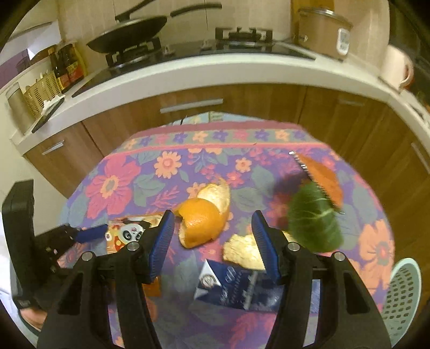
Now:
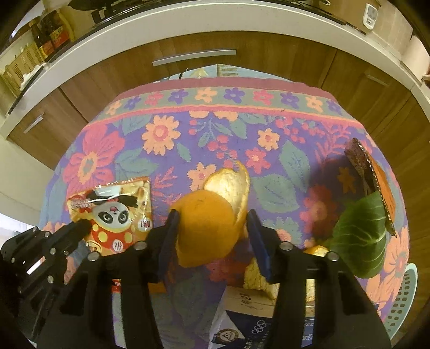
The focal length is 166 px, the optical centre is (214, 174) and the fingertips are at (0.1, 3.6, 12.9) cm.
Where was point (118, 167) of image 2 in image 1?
[136, 186]
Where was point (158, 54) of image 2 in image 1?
[163, 103]
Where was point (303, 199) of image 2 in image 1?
[269, 202]
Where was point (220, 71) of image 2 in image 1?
[211, 117]
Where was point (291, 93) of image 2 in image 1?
[264, 129]
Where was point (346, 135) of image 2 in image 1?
[308, 155]
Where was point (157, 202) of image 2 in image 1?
[165, 208]
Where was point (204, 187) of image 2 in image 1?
[197, 196]
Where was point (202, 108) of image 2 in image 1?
[197, 146]
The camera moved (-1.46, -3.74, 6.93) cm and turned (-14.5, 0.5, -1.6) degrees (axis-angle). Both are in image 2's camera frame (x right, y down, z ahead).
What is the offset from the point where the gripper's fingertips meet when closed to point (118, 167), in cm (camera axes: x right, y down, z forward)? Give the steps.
In image 1: (136, 186)
Lens distortion: too large to triangulate
Depth ≈ 17.0 cm
Right of the camera ≈ -11.1 cm
Down from the camera ≈ -0.8 cm
Offset = (right, down, depth) − fingertips = (-11.1, -0.8, 17.0) − (0.1, 3.6, 12.9) = (-11.2, -4.4, 4.1) cm
Between the fingers? no
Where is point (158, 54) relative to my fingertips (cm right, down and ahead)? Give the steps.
In image 1: (163, 103)
Lens distortion: too large to triangulate
Depth ≈ 21.3 cm
Right of the camera ≈ -9.3 cm
Down from the camera ≈ -20.1 cm
Offset = (right, down, depth) − fingertips = (-9.3, -20.1, 21.3) − (0.1, 3.6, 12.9) = (-9.4, -23.7, 8.4) cm
Between the fingers? no
